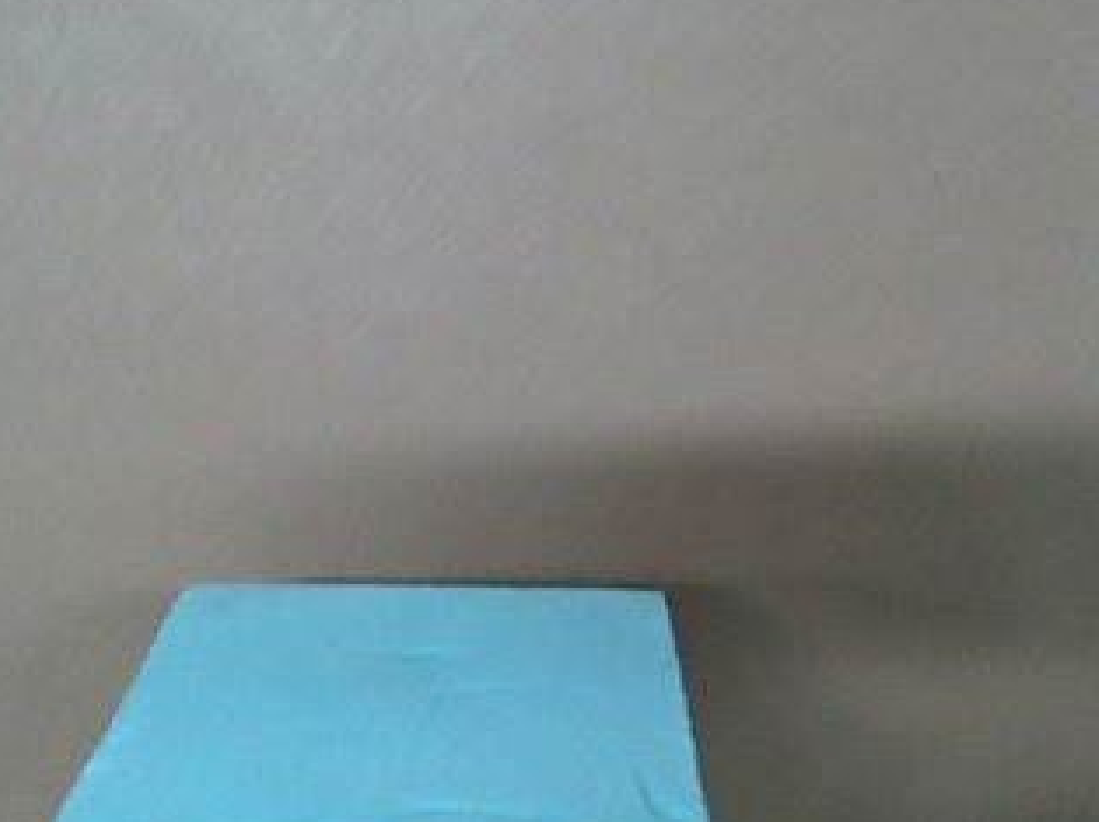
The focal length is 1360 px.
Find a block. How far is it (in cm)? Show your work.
Pixel: (372, 813)
Endpoints: (61, 816), (705, 816)
Apparent size = 705 − 61 = 644 px
True size ≈ 5.8 cm
Distance = focal length × true size / apparent size = 1360 × 5.8 / 644 = 12.2 cm
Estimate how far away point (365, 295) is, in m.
0.170
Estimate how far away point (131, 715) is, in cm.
13.9
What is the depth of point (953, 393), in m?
0.168
